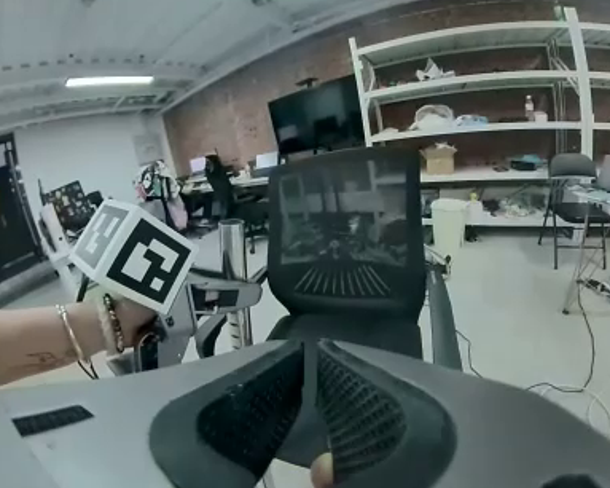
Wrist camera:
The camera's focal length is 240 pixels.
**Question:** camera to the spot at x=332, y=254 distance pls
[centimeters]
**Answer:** ~74.9 centimeters.

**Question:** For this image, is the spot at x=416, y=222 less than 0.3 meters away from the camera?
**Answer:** No.

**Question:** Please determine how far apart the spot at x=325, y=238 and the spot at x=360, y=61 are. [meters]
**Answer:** ~2.257 meters.

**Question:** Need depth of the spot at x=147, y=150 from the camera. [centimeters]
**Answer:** ~461.6 centimeters.

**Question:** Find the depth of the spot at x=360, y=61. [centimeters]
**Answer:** ~200.9 centimeters.

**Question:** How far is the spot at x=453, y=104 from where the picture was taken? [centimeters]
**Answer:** ~216.7 centimeters.

